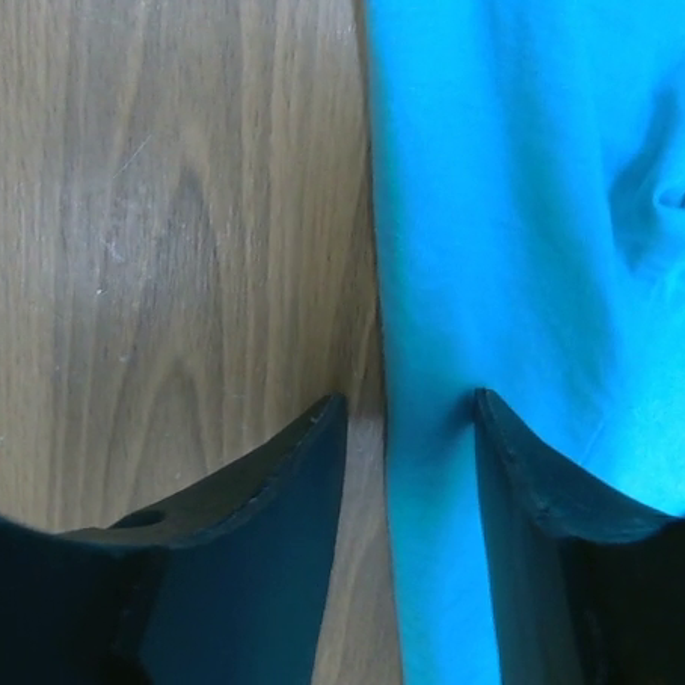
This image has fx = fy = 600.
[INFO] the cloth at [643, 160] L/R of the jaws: right
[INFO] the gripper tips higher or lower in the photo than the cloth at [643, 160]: lower
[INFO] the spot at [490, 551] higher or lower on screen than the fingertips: lower
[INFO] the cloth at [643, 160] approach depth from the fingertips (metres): 0.03
